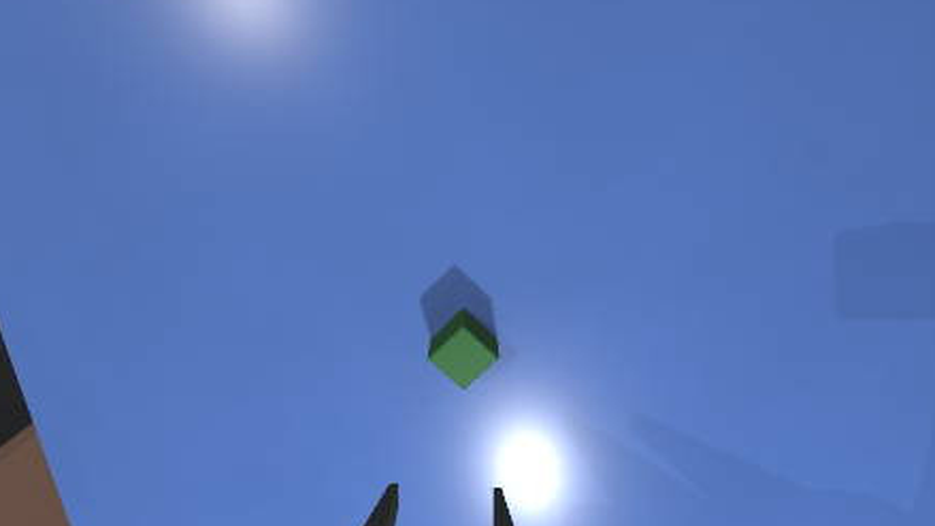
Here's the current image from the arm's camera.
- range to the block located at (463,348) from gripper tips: 99mm.
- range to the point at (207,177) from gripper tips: 174mm.
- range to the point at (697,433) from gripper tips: 181mm.
